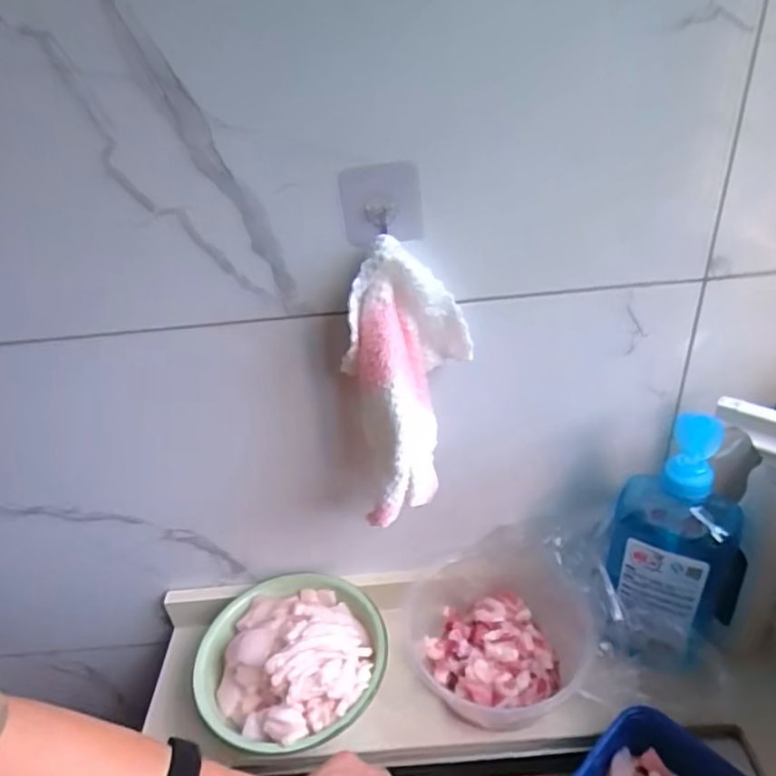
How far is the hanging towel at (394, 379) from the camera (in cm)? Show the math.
Endpoints: (401, 244), (375, 526)
Physical size ≈ 21.5 cm
Apparent size = √((401 - 375)² + (526 - 244)²) = 283 px
Focal length ≈ 590 px
Distance = focal length × physical size / apparent size = 590 × 21.5 / 283 = 44.8 cm
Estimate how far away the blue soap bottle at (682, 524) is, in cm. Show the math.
Endpoints: (708, 414), (647, 661)
Physical size ≈ 21.8 cm
Apparent size = √((708 - 647)² + (661 - 414)²) = 254 px
Distance = focal length × physical size / apparent size = 590 × 21.8 / 254 = 50.6 cm
